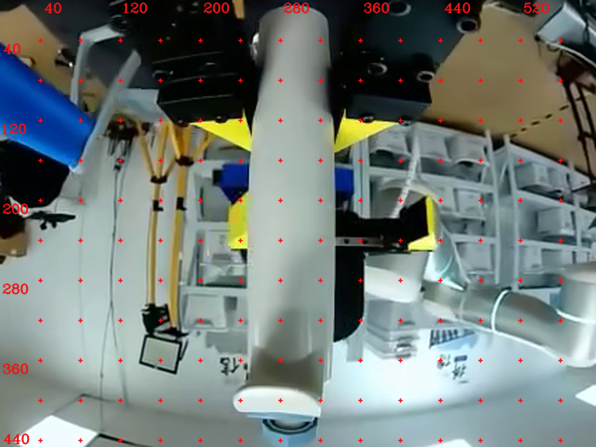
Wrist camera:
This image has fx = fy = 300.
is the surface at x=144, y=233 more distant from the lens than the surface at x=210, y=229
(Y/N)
Y.
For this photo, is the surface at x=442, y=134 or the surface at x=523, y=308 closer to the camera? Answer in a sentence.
The closer one is the surface at x=523, y=308.
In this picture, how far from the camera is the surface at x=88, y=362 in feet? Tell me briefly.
About 7.0 ft.
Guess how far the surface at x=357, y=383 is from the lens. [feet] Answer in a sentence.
The surface at x=357, y=383 sits about 7.5 ft away.
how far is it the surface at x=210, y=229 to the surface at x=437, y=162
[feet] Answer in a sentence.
I'd say 5.7 ft.
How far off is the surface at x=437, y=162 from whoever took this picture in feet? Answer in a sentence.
Its depth is about 6.9 ft.
